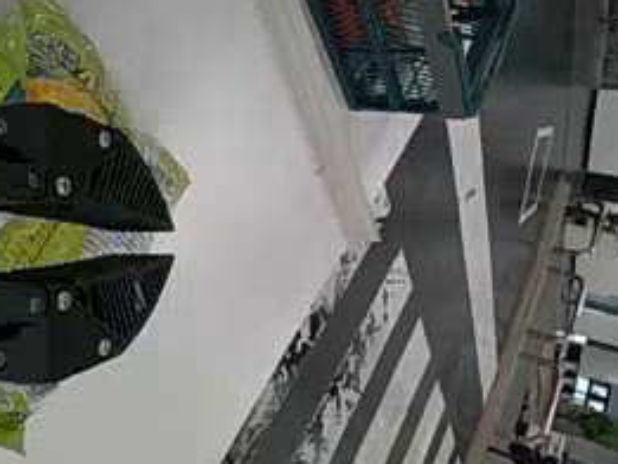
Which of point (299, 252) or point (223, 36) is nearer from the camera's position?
point (223, 36)

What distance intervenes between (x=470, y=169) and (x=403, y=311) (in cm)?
126.1

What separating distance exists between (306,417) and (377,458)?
46.46 inches

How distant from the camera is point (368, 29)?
53.5 cm

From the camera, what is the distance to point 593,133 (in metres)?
9.244

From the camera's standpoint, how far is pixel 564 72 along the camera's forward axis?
6454 mm

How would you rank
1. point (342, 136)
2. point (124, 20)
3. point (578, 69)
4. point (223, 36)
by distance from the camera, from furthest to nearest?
point (578, 69) > point (342, 136) > point (223, 36) > point (124, 20)

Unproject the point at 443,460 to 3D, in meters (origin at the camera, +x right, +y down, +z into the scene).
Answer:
(1.287, 2.178, 4.803)

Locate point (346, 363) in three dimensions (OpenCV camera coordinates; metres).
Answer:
(0.193, 0.662, 2.575)

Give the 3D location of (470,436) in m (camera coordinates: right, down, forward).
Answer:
(1.835, 2.333, 5.735)

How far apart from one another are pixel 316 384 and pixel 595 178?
359.87 inches

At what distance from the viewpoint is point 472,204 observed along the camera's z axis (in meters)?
3.966

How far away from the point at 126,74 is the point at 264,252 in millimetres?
245

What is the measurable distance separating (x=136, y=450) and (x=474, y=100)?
0.513 metres

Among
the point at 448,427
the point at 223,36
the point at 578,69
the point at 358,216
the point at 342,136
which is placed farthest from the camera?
the point at 578,69

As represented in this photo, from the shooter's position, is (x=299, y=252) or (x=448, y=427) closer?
(x=299, y=252)

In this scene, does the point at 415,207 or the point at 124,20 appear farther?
the point at 415,207

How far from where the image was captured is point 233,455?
6.238ft

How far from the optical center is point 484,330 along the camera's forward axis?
5206 mm

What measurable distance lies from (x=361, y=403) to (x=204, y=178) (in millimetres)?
2598

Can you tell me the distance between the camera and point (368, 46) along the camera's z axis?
56.3 centimetres

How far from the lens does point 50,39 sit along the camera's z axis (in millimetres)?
303

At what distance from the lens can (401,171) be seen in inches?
106.56
